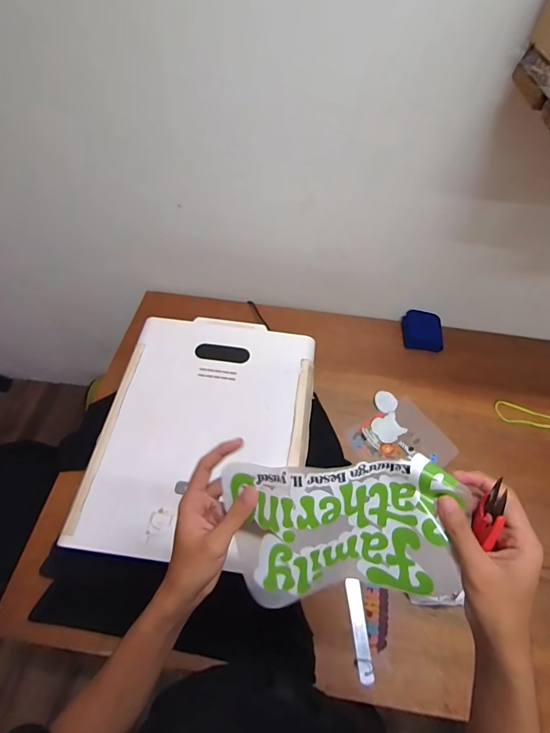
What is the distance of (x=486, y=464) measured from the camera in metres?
0.897

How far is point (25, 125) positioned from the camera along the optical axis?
1284 millimetres

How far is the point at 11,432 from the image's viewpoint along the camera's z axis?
1.719 m

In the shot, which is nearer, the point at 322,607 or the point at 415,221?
the point at 322,607

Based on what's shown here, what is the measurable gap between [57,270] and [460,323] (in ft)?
5.420

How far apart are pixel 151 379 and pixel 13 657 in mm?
1192

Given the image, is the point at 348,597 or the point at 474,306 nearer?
the point at 348,597

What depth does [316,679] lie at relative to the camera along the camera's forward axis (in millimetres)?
674

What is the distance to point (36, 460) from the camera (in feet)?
3.540

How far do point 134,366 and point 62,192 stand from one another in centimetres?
113.8

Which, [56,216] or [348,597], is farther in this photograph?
[56,216]

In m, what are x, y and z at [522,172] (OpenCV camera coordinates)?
(0.544, -0.426, 0.829)

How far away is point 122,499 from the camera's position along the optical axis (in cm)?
67.6

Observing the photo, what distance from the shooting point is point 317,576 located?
376 millimetres

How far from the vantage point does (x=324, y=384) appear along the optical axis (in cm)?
101.8

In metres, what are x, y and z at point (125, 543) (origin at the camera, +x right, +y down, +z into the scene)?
(-0.255, 0.302, 0.643)

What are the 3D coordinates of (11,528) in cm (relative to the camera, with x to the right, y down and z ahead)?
(-73.2, 45.2, 105.1)

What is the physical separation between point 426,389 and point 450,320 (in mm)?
246

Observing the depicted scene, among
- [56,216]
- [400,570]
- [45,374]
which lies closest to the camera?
[400,570]

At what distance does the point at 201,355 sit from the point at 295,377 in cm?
21.5

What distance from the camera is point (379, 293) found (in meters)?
1.153

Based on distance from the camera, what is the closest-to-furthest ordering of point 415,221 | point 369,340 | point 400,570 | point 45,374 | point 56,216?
point 400,570 → point 415,221 → point 369,340 → point 56,216 → point 45,374

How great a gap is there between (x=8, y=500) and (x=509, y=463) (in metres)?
1.319
